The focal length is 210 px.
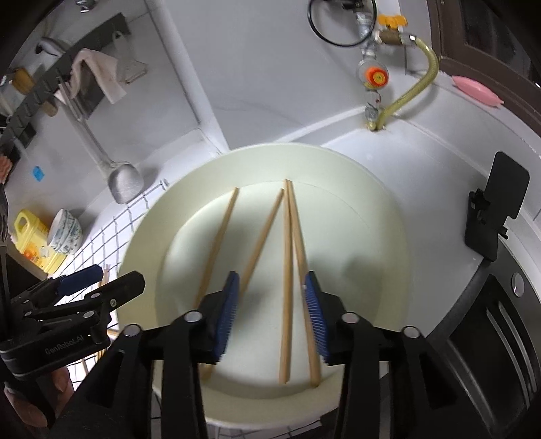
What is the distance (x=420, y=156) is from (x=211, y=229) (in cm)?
36.9

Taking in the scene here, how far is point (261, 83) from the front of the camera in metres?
0.239

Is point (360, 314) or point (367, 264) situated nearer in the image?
point (360, 314)

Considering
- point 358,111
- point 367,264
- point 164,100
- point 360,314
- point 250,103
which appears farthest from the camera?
point 164,100

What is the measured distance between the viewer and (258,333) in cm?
17.5

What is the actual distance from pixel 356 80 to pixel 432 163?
0.207m

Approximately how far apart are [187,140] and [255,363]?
51.6 cm

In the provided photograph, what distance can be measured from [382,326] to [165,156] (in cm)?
56.5

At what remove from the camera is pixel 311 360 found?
0.476 ft

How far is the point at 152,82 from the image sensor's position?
0.332m

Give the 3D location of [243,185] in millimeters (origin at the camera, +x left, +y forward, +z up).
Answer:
(39, 289, 63)

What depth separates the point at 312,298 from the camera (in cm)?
10.1

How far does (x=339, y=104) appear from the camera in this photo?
0.318 metres

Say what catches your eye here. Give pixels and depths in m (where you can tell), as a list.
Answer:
- cream round bowl [379, 189]: 0.169 m
- yellow bottle [30, 243]
- black phone stand [497, 203]

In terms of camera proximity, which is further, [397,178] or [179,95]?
[179,95]

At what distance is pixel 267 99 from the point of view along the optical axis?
0.857 feet

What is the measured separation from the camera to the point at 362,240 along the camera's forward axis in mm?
201

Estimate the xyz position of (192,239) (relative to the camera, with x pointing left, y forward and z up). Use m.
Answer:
(0.104, 0.259, -0.013)
